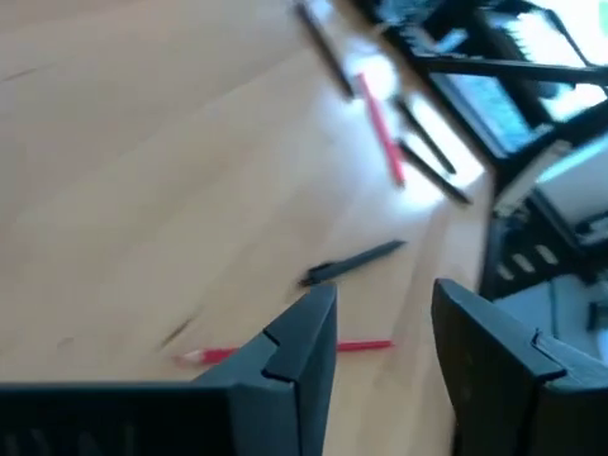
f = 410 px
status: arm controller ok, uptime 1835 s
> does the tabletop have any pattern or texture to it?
it looks like light wood with faint, blurry darker marks here and there.
> How far from the black pen at column 354, row 264 is the red pencil at column 360, row 346? Measure in cm.
6.9
> So which is further, the black pen at column 354, row 264 or the point at column 145, row 224?
black pen at column 354, row 264
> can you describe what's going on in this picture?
a dark two-fingered gripper is held over a light wooden surface with several thin pens or pencils, some dark and some red, scattered on it. bright light reflects off the far part of the surface, and there's a blurry jumble of dark and pale things off to the right.
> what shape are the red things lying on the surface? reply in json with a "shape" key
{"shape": "long, thin and straight"}
> What's the depth of the point at column 202, row 152 in this frame? Measure in cm.
30.3
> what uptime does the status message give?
1835 s
